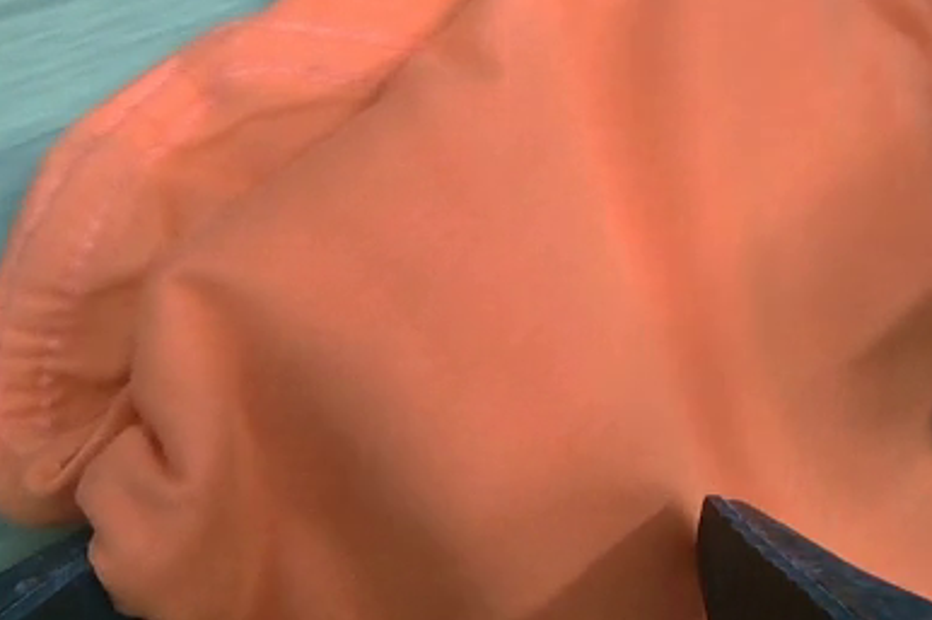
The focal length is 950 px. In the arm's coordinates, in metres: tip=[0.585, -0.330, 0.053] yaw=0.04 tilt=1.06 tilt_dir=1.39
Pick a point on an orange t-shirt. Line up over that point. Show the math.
Orange t-shirt: at (392, 319)
Where the gripper would land: (440, 514)
Gap right in the image: about -0.012 m
Gap up in the image: about 0.027 m
Image right, in the arm's axes = (cos(yaw), sin(yaw)) = (cos(0.04), sin(0.04)) = (0.999, 0.040)
Image up, in the arm's axes = (-sin(yaw), cos(yaw)) = (-0.040, 0.999)
Move = gap right * image right + gap up * image up = -0.012 * (0.999, 0.040) + 0.027 * (-0.040, 0.999) = (-0.013, 0.026) m
Goal = tip + move = (0.585, -0.330) + (-0.013, 0.026) = (0.572, -0.304) m
Length of the move = sqrt((-0.013)^2 + 0.026^2) = 0.029 m
Lined up already (within 0.02 m)? 0.029 >= 0.02, so no
